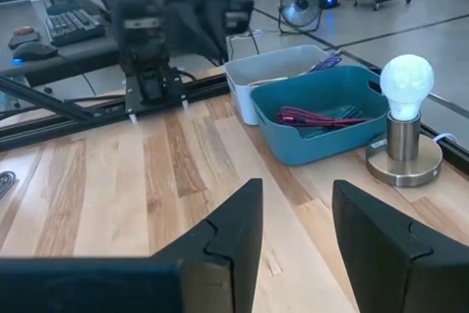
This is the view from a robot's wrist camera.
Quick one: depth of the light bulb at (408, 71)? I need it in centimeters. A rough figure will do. 35 cm
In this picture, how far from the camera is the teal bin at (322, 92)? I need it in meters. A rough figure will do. 0.56 m
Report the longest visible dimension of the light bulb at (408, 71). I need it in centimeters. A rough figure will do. 8 cm
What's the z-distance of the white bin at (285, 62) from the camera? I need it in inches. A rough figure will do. 26 in
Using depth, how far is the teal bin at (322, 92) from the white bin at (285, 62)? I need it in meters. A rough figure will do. 0.14 m
